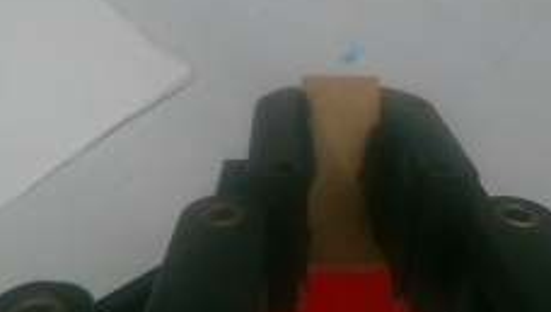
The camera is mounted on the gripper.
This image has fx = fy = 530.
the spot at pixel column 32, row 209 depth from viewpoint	0.189 m
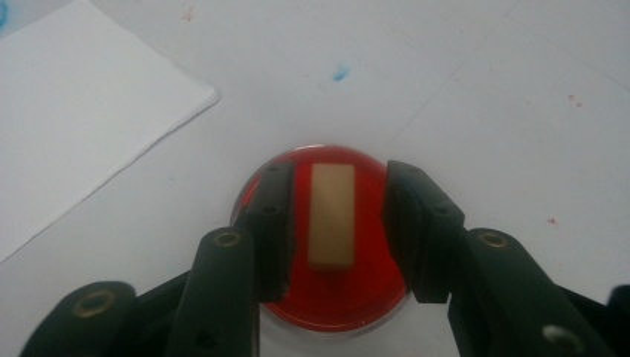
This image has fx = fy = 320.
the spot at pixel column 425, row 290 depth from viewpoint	0.076 m
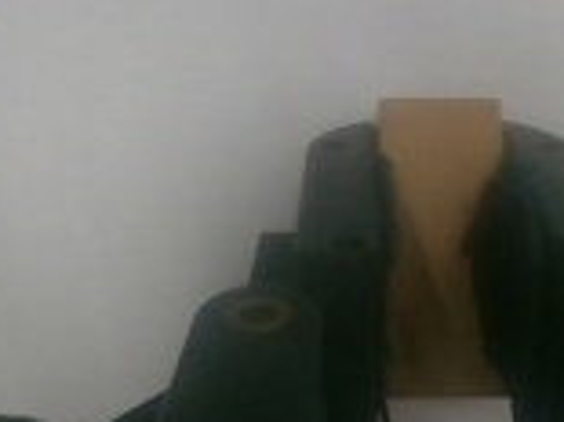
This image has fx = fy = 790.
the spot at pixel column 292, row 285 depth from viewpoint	0.076 m
